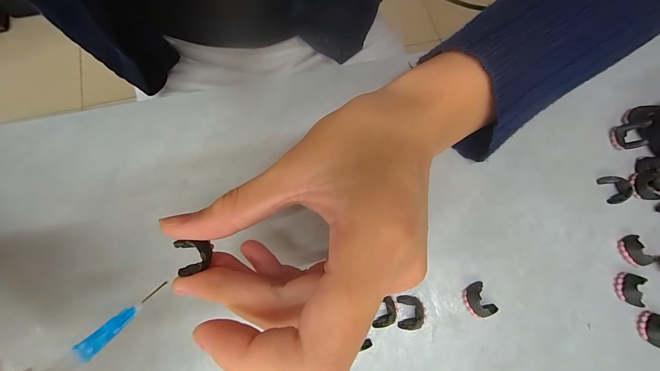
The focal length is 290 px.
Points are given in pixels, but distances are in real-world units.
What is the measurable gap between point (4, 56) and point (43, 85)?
12.9cm

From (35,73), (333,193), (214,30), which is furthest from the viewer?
(35,73)

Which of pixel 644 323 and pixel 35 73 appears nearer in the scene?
pixel 644 323

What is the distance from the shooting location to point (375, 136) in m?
0.109

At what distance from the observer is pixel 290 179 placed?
0.110 metres

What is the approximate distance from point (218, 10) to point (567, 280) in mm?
645

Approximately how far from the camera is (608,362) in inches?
5.52

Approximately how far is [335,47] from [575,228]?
0.295 m

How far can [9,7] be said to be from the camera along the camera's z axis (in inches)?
39.72

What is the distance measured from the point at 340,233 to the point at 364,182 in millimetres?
18

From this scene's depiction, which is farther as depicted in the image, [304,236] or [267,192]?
[304,236]

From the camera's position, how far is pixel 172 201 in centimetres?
16.0

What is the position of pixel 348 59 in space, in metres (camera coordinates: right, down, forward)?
(0.023, -0.161, 0.364)

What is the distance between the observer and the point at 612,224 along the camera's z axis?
0.519ft

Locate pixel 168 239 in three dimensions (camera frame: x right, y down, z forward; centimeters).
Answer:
(-8.8, 2.9, 15.5)

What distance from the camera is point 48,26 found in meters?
1.108

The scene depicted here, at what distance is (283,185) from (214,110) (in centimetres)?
9.7

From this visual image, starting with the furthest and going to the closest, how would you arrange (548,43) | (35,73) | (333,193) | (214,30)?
(35,73)
(214,30)
(548,43)
(333,193)

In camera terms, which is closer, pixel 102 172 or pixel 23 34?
pixel 102 172

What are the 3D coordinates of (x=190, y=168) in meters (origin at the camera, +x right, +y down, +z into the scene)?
(-0.080, -0.010, 0.165)

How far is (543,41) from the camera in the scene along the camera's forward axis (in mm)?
167

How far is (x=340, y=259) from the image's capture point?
8.1cm

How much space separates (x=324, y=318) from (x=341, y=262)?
0.049 ft
